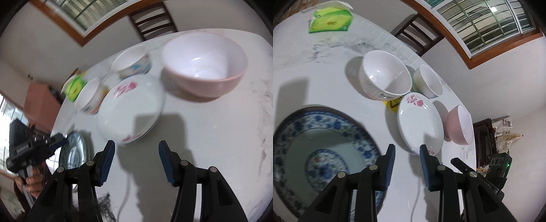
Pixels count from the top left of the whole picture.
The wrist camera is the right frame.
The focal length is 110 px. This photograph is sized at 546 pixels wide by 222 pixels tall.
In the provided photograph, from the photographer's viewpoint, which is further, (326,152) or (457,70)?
(457,70)

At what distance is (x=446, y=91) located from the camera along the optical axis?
552mm

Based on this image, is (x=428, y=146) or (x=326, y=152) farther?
(x=428, y=146)

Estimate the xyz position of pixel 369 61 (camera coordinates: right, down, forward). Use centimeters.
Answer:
(-8.3, -10.3, 19.5)

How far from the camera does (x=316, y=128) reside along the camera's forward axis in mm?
112

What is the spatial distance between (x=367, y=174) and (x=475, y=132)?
2.457 meters

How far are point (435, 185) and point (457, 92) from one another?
5.069ft

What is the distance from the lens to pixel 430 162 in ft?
0.276

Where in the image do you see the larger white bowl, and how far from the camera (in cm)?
(384, 75), 25.9 cm

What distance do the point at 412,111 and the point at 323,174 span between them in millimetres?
254

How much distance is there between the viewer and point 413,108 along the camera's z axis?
29.9cm

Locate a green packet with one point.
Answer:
(331, 20)

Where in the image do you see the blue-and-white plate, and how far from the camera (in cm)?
[322, 146], 11.1 cm

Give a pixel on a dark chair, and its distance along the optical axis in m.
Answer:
(418, 34), 0.822 m

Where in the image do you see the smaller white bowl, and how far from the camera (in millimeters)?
(430,82), 373 millimeters

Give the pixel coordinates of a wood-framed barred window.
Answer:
(487, 20)

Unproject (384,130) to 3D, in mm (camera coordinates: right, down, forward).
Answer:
(-52, 41, 213)

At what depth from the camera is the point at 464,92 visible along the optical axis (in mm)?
1403

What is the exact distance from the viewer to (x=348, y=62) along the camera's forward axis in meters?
0.208

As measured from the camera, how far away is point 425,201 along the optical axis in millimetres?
203

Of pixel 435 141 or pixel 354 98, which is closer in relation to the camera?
pixel 354 98

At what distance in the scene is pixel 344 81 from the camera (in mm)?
187

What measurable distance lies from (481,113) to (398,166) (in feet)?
6.968
